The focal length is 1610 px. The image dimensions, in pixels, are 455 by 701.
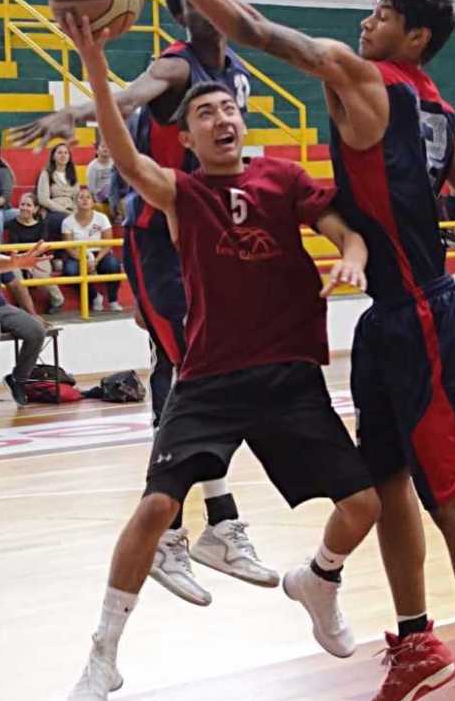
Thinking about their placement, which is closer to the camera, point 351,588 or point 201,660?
point 201,660

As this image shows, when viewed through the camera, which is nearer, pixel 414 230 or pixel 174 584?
pixel 414 230

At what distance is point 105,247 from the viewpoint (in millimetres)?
13833

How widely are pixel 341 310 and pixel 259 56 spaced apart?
15.8 feet

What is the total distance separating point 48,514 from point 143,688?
311 cm

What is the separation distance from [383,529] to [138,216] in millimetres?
1470

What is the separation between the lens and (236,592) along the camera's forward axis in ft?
20.2

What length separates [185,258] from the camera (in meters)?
4.14

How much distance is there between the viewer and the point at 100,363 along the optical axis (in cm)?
1346

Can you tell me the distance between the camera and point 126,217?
207 inches

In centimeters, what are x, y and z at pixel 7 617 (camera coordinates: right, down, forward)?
(-80, 97, 587)

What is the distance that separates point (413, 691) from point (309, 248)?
12.0m

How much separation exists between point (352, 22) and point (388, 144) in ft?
52.0

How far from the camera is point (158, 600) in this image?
6115 mm

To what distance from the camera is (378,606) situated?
5.77m

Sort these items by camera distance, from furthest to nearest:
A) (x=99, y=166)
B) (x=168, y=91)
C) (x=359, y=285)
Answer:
(x=99, y=166) → (x=168, y=91) → (x=359, y=285)

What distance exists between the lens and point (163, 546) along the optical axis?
5.08 metres

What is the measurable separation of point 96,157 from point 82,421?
4.53 meters

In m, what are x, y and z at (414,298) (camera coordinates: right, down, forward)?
(0.46, -0.13, 3.99)

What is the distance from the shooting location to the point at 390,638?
4277mm

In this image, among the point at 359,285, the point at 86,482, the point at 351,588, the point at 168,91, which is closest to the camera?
the point at 359,285

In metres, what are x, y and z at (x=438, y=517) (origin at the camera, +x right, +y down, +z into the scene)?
(0.53, 0.42, 4.01)

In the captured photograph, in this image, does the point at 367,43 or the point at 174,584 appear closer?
the point at 367,43
